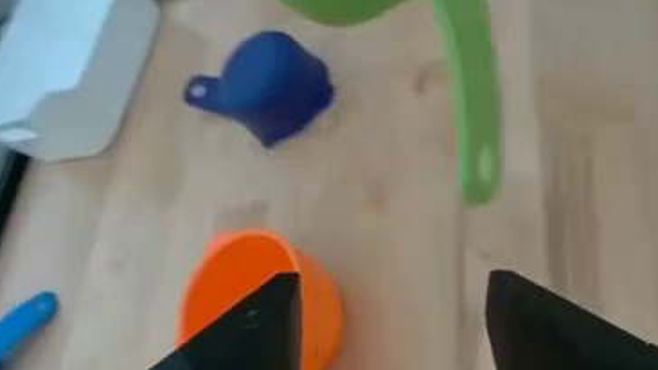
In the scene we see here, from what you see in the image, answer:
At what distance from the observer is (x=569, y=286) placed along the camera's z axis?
0.277 meters

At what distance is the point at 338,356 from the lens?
0.333m

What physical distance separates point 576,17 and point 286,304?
12.50 inches

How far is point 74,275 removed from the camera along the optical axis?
1.678 feet

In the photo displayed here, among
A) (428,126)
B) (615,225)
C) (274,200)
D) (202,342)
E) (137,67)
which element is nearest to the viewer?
(202,342)

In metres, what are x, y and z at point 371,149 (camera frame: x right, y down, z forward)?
(0.028, -0.023, 0.384)

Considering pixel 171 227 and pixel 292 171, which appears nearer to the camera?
pixel 292 171

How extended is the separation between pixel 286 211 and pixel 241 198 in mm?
48

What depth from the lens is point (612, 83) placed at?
1.018ft

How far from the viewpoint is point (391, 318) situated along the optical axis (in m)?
0.324

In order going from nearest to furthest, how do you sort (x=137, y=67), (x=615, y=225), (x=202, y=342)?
(x=202, y=342)
(x=615, y=225)
(x=137, y=67)

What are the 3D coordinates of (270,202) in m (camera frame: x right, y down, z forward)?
(-0.041, 0.012, 0.416)

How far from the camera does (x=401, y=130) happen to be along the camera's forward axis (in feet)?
1.240

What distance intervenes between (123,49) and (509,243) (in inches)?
16.98

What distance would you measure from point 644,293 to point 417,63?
0.208 m

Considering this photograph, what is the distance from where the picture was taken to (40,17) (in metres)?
0.636

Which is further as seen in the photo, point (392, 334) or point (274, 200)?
point (274, 200)

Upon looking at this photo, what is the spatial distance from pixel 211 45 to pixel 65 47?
20.4cm

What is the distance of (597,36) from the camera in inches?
12.88

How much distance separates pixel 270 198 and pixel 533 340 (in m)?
0.339

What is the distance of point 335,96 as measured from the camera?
0.425 m

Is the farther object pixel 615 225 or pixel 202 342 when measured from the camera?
pixel 615 225

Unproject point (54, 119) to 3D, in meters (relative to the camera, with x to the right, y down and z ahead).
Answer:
(-0.242, -0.058, 0.524)
